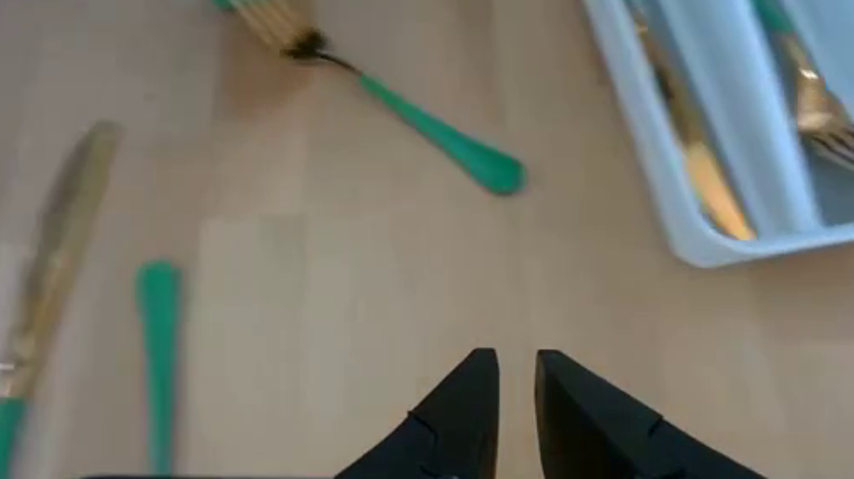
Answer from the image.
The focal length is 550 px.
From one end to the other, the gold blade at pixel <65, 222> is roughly 13 cm.
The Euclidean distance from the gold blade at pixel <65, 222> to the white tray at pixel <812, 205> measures 32 cm.
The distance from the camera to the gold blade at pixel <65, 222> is 24 cm.
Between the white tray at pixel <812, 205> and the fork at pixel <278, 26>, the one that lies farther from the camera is the fork.
